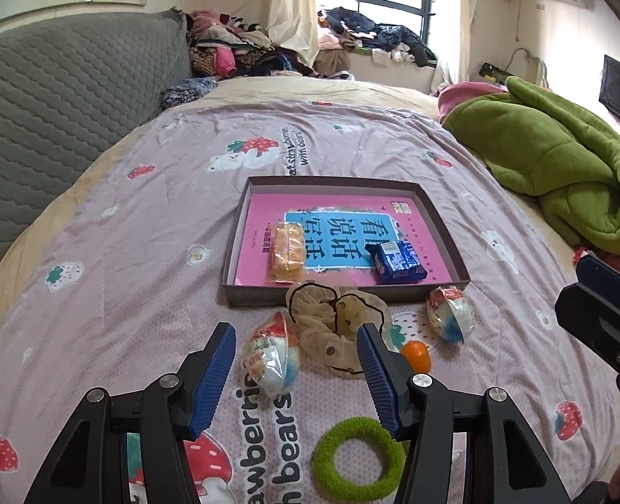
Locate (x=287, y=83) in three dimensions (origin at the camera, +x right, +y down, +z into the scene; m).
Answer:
(-0.105, -0.877, 1.189)

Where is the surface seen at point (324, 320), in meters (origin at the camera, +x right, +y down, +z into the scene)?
(0.013, 0.062, 0.238)

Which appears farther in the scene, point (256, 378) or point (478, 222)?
point (478, 222)

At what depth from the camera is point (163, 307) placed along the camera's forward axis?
264 millimetres

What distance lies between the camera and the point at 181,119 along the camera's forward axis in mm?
708

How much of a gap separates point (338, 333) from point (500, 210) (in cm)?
45.6

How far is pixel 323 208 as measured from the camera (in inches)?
16.23

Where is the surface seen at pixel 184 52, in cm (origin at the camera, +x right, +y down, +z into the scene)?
(-72.9, -120.6, 113.0)

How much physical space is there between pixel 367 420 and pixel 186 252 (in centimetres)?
29.0

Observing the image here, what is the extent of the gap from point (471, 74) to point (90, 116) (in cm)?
331.9

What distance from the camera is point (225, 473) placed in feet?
0.50

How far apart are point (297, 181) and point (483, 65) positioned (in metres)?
3.22

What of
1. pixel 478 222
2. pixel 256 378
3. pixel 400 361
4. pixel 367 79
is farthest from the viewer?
pixel 367 79

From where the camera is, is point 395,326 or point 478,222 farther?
point 478,222

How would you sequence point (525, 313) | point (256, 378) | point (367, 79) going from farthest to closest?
point (367, 79) → point (525, 313) → point (256, 378)

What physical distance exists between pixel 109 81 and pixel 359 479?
1.17 m

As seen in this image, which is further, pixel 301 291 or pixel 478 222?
pixel 478 222

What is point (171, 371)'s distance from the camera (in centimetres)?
21.6

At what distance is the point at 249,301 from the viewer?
283 millimetres

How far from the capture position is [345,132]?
63.6 centimetres

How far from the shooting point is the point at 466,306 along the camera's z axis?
0.24m

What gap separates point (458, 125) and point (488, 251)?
1.725 ft

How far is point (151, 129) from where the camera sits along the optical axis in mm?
660
